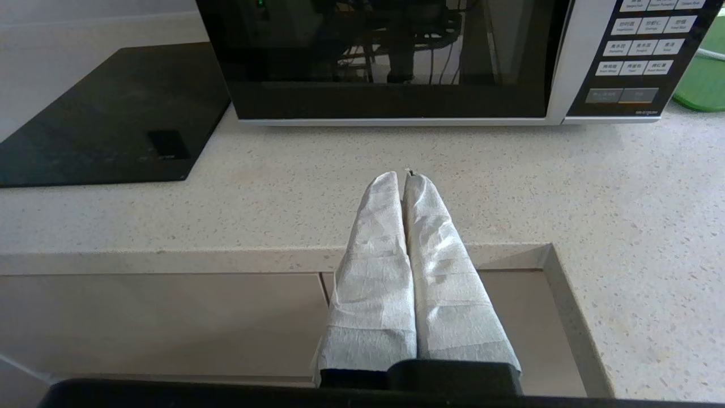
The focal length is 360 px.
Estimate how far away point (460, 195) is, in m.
0.391
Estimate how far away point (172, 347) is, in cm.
53.8
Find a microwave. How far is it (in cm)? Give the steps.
Position in the image: (346, 63)
Opposite edges: (218, 62), (689, 62)
Apparent size = 689 − 218 = 471 px
Actual size ≈ 50.4 cm
Depth = focal length × actual size ÷ apparent size = 360 × 50.4 ÷ 471 = 38.5 cm
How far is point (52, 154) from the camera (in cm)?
49.5
